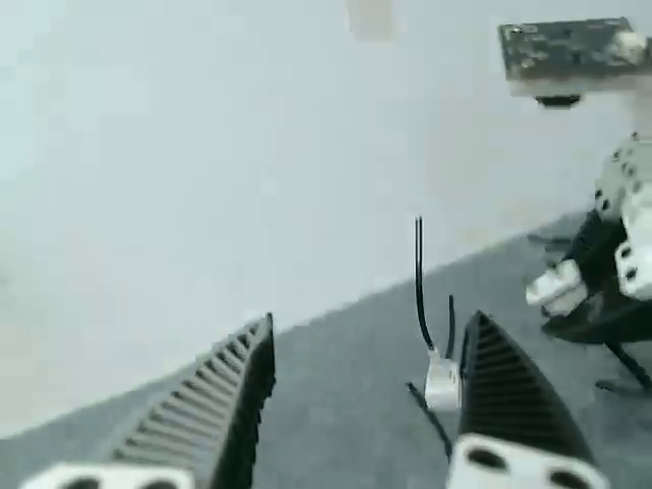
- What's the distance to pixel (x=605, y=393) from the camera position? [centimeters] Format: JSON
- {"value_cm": 36.9}
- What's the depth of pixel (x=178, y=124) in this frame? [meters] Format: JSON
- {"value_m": 0.550}
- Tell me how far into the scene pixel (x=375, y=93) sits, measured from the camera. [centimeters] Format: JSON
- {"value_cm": 58.2}
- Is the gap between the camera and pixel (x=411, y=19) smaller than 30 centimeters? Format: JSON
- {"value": false}
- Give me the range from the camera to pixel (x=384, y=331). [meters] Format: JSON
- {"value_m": 0.555}
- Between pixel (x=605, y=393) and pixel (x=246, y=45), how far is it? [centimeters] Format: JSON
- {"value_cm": 50.4}
